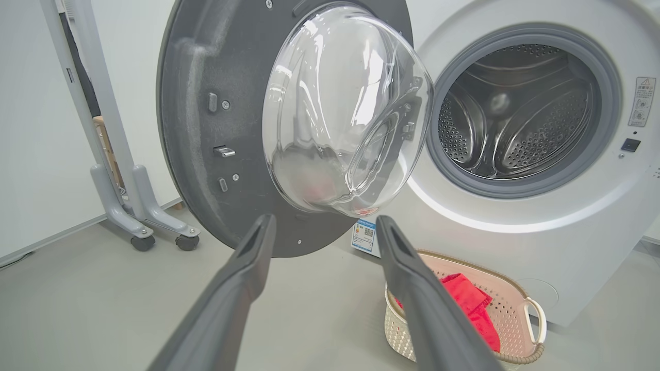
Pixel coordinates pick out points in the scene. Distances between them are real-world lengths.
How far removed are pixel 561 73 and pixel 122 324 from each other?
3.022ft

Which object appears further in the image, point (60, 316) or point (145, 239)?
point (145, 239)

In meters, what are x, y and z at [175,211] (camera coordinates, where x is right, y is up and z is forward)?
(-0.446, -0.036, 0.711)

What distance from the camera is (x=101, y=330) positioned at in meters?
0.41

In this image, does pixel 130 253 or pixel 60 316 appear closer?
pixel 60 316

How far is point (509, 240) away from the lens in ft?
1.84

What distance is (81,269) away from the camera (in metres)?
0.48

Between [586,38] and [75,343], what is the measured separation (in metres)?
0.99

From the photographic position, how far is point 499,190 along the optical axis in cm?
55.5

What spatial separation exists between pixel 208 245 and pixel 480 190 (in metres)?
0.69

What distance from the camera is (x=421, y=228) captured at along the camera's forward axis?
648 mm

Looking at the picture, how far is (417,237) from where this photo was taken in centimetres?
65.4

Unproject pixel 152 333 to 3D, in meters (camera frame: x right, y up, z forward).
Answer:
(-0.327, -0.248, 0.447)

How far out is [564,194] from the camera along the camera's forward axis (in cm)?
49.4

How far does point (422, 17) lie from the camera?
1.569 ft

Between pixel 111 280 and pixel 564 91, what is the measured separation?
0.95m

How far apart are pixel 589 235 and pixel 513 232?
131 mm

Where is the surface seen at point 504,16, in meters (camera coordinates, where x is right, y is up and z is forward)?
(0.318, 0.334, 0.440)

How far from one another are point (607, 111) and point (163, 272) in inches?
36.74

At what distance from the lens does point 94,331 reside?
0.41 m
